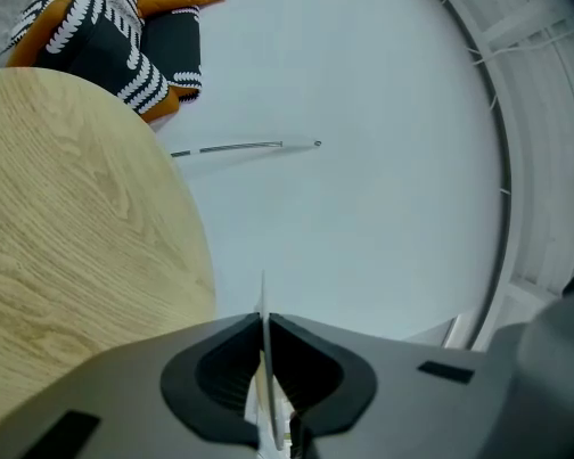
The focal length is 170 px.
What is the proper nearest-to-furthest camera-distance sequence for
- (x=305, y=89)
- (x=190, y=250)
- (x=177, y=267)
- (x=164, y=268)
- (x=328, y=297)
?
(x=164, y=268), (x=177, y=267), (x=190, y=250), (x=305, y=89), (x=328, y=297)

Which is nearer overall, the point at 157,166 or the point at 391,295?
the point at 157,166

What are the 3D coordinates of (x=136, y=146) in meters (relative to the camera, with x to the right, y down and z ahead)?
(-0.226, -0.131, 0.188)

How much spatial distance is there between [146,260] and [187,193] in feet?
0.69

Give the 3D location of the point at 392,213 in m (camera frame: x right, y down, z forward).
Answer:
(0.517, -0.078, 0.788)

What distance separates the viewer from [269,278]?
798 millimetres

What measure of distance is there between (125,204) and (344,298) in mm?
947

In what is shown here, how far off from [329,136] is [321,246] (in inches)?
19.46

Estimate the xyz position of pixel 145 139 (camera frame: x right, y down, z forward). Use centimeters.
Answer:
(-23.0, -15.3, 20.8)

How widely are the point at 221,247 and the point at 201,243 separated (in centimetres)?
36.4

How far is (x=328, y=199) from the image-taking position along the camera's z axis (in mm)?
751

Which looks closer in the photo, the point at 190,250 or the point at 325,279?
the point at 190,250

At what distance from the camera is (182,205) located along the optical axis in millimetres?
329

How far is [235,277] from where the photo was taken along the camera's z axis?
78.3cm

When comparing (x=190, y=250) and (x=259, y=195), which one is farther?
(x=259, y=195)

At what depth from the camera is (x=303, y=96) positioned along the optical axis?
25.68 inches

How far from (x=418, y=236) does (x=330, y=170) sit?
600 mm

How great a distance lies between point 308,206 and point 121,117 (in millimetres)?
682

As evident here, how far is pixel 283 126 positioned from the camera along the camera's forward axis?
673 millimetres

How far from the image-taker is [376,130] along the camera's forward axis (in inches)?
27.81

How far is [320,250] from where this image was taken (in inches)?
31.15

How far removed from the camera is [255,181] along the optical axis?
0.71 meters

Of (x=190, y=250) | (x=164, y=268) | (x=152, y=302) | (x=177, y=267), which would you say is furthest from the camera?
(x=190, y=250)
